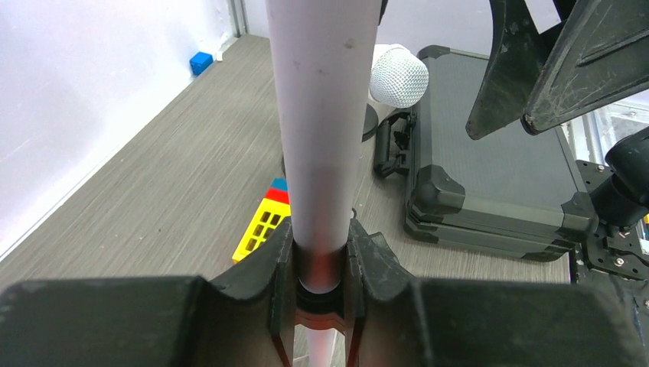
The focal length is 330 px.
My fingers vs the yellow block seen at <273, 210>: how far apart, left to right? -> left: 6.5 cm
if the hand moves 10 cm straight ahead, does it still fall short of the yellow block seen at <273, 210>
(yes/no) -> yes
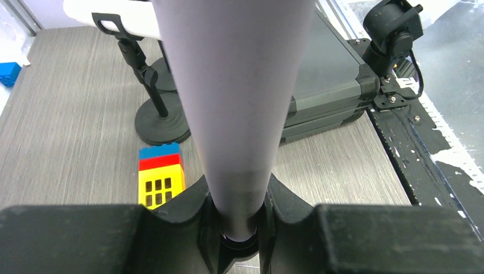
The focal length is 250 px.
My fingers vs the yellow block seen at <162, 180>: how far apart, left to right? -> left: 11.7 cm
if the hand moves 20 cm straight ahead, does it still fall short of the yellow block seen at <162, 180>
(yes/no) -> no
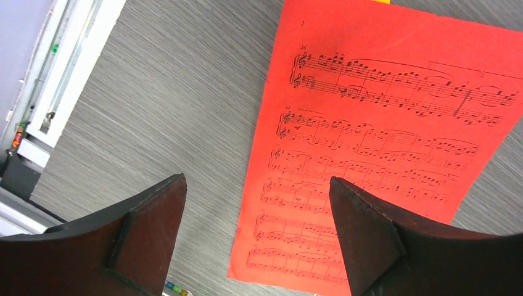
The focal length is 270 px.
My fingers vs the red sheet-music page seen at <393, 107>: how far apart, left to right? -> right: 11.2 cm
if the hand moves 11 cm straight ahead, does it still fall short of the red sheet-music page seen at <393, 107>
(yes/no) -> no
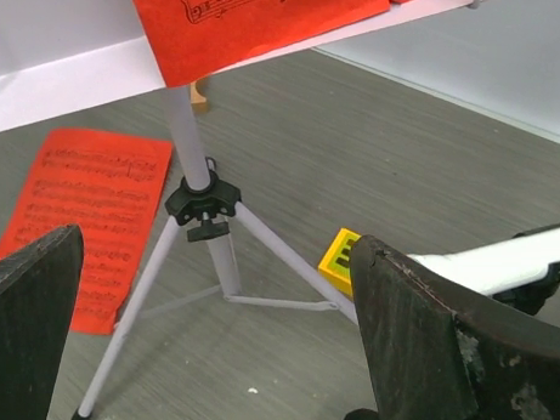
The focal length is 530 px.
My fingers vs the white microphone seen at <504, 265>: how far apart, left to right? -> right: 20.6 cm
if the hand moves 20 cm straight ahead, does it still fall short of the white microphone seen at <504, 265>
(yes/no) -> no
